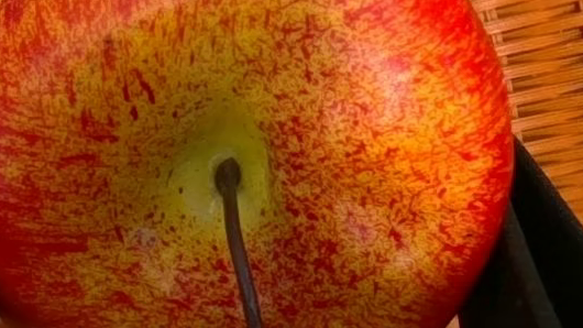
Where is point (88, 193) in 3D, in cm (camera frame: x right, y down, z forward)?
(-2.3, 0.3, 7.9)

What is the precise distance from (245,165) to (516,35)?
118mm

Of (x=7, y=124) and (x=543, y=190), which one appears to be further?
(x=543, y=190)

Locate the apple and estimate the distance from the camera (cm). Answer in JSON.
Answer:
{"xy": [226, 77], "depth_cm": 7.8}

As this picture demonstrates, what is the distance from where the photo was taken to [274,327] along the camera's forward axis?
0.088m

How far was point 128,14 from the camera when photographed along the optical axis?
7.4 centimetres

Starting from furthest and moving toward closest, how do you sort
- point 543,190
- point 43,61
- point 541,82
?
point 541,82 → point 543,190 → point 43,61

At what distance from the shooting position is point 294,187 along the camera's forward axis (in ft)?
0.273

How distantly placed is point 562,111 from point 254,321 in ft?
0.408

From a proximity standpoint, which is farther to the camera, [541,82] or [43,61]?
[541,82]

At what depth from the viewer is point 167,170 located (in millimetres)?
81

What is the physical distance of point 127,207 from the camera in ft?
0.265

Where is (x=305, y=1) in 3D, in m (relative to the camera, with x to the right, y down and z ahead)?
(0.001, -0.017, 0.078)

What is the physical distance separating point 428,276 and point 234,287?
23mm

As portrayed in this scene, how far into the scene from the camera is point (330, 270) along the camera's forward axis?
0.284 feet

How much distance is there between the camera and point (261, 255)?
8.5 cm

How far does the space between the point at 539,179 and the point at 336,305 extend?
3.5 centimetres

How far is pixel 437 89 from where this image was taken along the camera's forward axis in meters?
0.084
